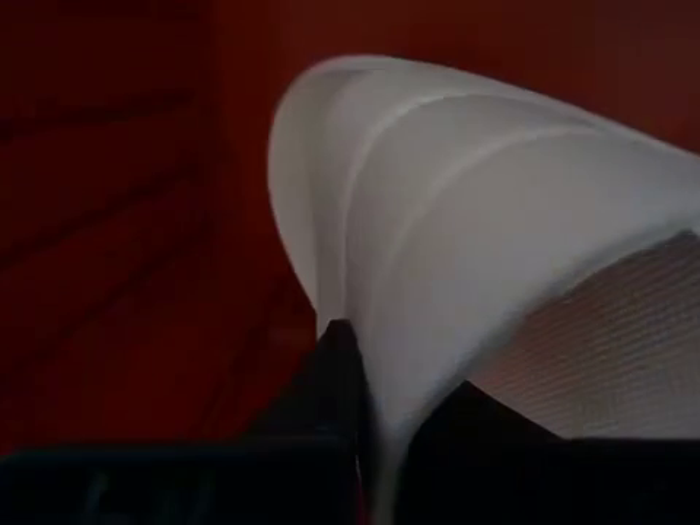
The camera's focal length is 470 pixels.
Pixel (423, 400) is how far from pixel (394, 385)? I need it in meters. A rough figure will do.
0.01

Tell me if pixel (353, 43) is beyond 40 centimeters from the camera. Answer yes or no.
No

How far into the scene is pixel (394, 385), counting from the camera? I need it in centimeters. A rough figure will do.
8

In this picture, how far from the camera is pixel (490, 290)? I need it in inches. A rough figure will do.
3

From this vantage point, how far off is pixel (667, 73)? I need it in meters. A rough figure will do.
0.20

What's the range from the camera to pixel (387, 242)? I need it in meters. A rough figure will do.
0.10

